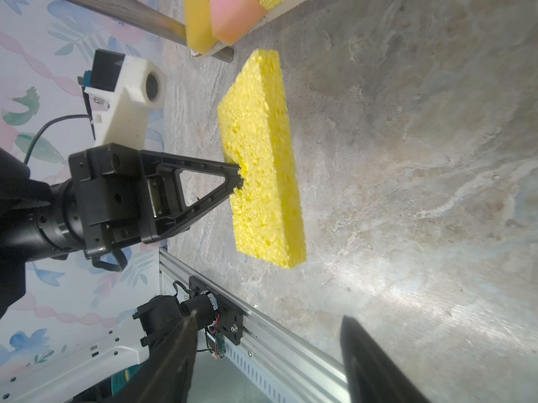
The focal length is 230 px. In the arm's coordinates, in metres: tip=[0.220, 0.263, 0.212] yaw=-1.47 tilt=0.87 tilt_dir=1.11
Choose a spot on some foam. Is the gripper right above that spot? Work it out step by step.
Foam: at (262, 164)
Spot straight below the gripper: (401, 246)
Error right in the picture ~ -0.042 m
Error up in the picture ~ 0.071 m
Picture right, in the arm's axes = (cos(yaw), sin(yaw)) = (cos(-1.47), sin(-1.47)) = (0.101, -0.995)
Picture up, in the arm's axes = (-sin(yaw), cos(yaw)) = (0.995, 0.101)
Move = error right * picture right + error up * picture up = -0.042 * (0.101, -0.995) + 0.071 * (0.995, 0.101) = (0.066, 0.049) m
Target = tip + move = (0.220, 0.263) + (0.066, 0.049) = (0.286, 0.312) m
Length of the move = sqrt(0.066**2 + 0.049**2) = 0.082 m
Lined up (within 0.02 m)? 0.082 >= 0.02, so no
